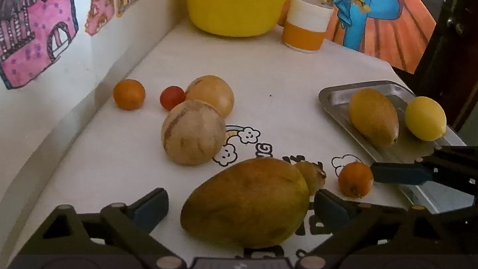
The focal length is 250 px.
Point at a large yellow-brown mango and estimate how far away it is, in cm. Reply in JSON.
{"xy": [245, 201], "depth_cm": 11.7}
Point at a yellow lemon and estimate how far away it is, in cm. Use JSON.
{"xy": [425, 117], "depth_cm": 24.2}
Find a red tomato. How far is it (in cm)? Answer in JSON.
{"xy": [172, 98], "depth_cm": 22.4}
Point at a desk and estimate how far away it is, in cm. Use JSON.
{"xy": [288, 74], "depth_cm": 34.3}
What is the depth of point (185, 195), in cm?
16.6
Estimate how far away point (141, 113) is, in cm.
22.5
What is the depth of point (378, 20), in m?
0.688
